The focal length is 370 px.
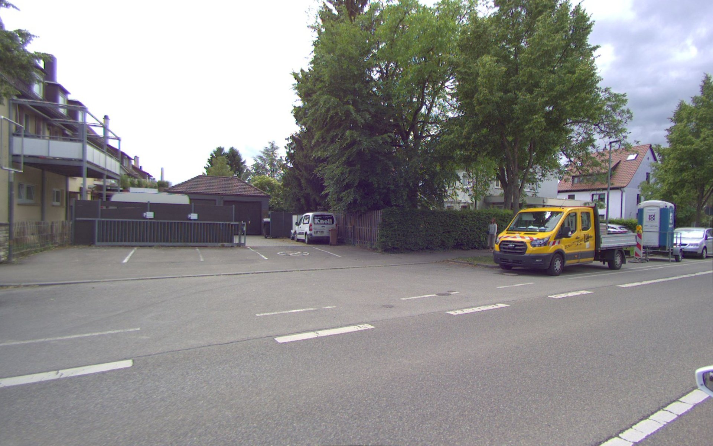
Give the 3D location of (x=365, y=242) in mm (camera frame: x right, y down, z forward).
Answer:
(330, 846, 18820)

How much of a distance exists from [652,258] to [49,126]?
30704 mm

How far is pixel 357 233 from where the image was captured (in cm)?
2003

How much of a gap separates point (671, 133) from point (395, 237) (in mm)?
24237

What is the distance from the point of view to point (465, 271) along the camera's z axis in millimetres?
11516

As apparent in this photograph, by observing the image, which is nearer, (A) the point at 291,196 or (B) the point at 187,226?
(B) the point at 187,226

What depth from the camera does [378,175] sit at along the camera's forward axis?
57.1 feet

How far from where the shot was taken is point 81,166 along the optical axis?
18687 mm

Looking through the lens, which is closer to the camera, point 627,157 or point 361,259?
point 361,259

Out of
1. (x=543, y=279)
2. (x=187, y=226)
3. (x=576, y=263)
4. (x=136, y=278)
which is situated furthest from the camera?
(x=187, y=226)

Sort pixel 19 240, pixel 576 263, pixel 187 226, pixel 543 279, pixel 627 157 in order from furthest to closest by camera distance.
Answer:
1. pixel 627 157
2. pixel 187 226
3. pixel 576 263
4. pixel 19 240
5. pixel 543 279

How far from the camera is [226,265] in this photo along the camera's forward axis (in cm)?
1179

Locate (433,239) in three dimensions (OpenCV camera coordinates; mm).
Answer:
(3748, 669, 18555)

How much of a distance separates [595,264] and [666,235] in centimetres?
673

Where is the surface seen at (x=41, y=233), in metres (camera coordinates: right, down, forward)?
(-11.54, 0.27, 13.30)

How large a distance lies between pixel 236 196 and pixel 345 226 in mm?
13594

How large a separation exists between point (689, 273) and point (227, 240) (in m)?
17.9

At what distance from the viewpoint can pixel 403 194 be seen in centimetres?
1707

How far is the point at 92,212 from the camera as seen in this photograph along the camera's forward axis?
1560 centimetres

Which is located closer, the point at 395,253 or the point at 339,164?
the point at 395,253

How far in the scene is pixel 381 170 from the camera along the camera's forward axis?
17.7m

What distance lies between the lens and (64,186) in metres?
21.7

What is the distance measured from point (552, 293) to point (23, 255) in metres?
14.9
